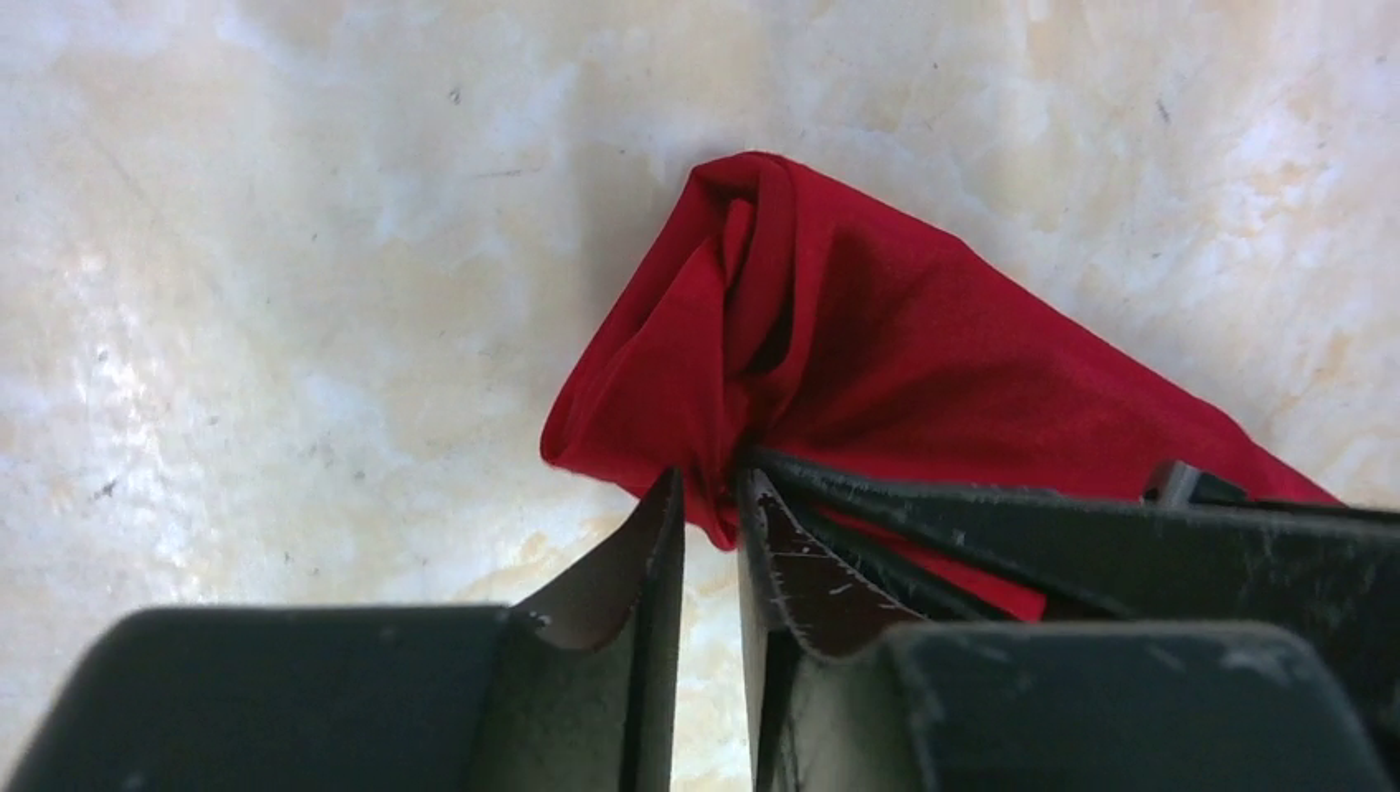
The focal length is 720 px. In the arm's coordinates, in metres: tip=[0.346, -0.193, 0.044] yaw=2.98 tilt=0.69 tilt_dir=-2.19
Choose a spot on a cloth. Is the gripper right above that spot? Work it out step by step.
Cloth: at (819, 334)
Where the gripper would land: (698, 474)
Offset right in the picture ≈ 0.032 m
Offset up in the picture ≈ 0.028 m
Picture right, in the arm's axes = (cos(yaw), sin(yaw)) = (cos(2.98), sin(2.98)) = (-0.987, 0.161)
Picture up, in the arm's axes = (-sin(yaw), cos(yaw)) = (-0.161, -0.987)
Move = offset right × picture right + offset up × picture up = 0.032 × (-0.987, 0.161) + 0.028 × (-0.161, -0.987) = (-0.036, -0.022) m
Goal = tip + move = (0.346, -0.193) + (-0.036, -0.022) = (0.310, -0.215) m
Distance to move = √((-0.036)² + (-0.022)²) = 0.042 m
Lined up (within 0.02 m)? 0.042 ≥ 0.02, so no
